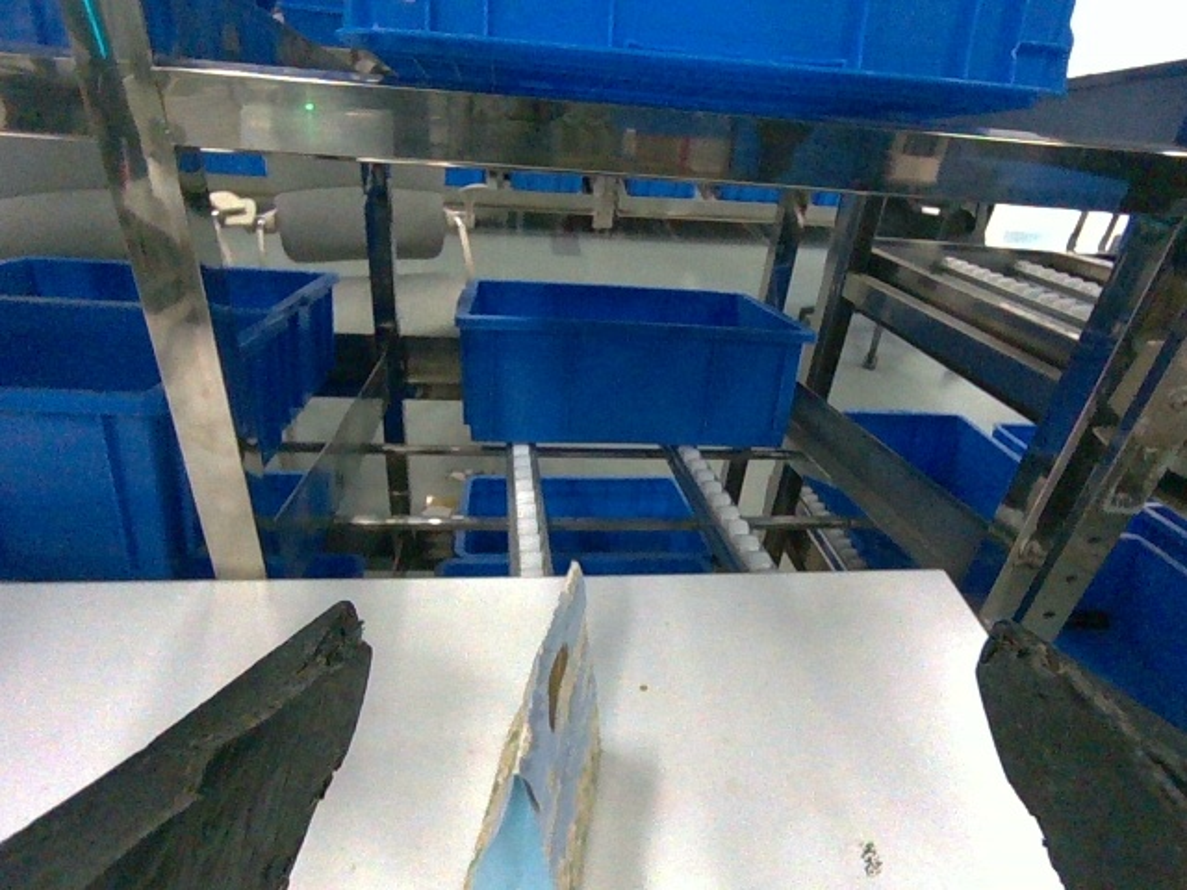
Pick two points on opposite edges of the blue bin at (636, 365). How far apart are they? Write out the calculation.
Real size ≈ 45.3 cm
Endpoints: (462, 359), (796, 371)
Apparent size = √((796 - 462)² + (371 - 359)²) = 334 px
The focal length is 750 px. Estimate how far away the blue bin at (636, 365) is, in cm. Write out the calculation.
Depth = focal length × real size / apparent size = 750 × 45.3 / 334 = 101.7 cm
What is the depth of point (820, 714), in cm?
49.9
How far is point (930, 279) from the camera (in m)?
1.037
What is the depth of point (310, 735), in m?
0.086
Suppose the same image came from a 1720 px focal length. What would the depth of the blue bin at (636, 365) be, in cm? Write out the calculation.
Depth = focal length × real size / apparent size = 1720 × 45.3 / 334 = 233.3 cm
